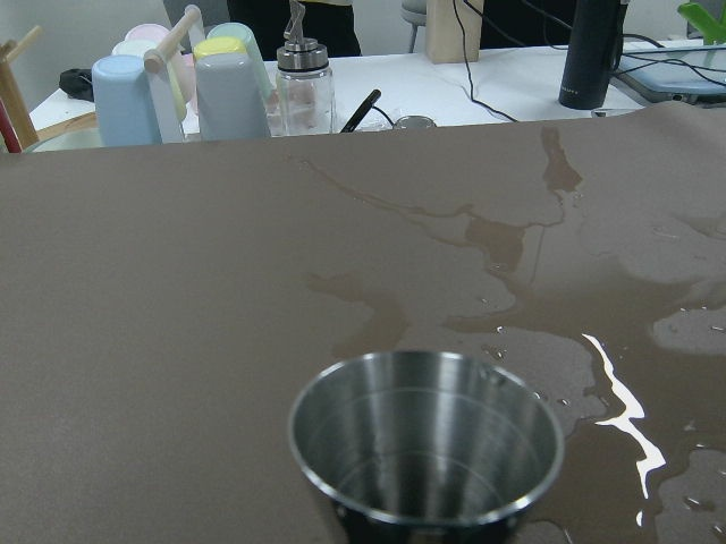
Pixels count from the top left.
* **the point at (107, 319) distance from the point at (145, 173) (cm):** 19
* **the point at (618, 271) distance from the point at (79, 322) (cm):** 32
* **the point at (613, 42) distance from the point at (623, 349) (cm):** 67
* **the point at (618, 271) or the point at (145, 173) in front:** point at (618, 271)
* **the point at (494, 104) vs the point at (79, 322) nearer camera:** point at (79, 322)
